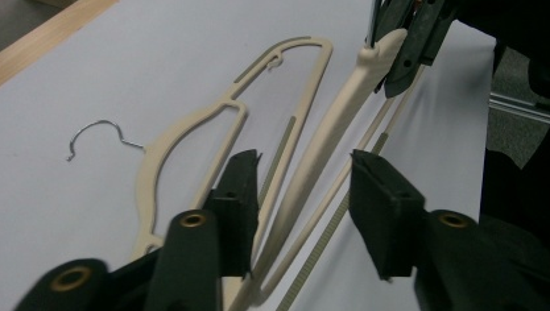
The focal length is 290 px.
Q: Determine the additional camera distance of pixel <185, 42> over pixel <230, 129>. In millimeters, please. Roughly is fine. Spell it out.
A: Eighty millimetres
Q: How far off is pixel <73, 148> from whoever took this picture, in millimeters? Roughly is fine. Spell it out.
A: Two hundred seventy-three millimetres
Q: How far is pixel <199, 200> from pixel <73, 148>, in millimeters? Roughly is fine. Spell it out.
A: One hundred forty-three millimetres
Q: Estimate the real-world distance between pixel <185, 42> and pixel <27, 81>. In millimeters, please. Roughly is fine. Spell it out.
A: One hundred eighty-four millimetres
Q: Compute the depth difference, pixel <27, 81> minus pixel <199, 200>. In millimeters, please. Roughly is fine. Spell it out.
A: Eighty-eight millimetres
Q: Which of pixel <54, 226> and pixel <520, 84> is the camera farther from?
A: Pixel <520, 84>
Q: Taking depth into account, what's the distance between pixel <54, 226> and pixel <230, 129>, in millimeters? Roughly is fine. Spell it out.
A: One hundred sixty-six millimetres
